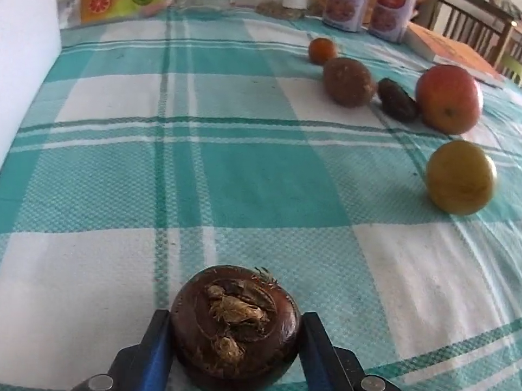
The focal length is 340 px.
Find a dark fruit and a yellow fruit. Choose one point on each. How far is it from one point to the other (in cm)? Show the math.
Dark fruit: pixel (233, 318), depth ≈ 10.1 cm
Yellow fruit: pixel (459, 171), depth ≈ 16.4 cm
Gap in the image plane ≈ 14.8 cm
Depth gap = 16.4 − 10.1 = 6.3 cm
Distance = √(gap in the image plane² + depth gap²) = √(14.8² + 6.3²) = 16.1 cm
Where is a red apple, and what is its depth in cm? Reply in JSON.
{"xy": [448, 91], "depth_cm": 22.6}
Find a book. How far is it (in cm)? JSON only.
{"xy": [438, 49], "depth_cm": 41.9}
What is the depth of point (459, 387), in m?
0.116
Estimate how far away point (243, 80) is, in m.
0.264
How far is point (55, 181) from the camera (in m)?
0.170
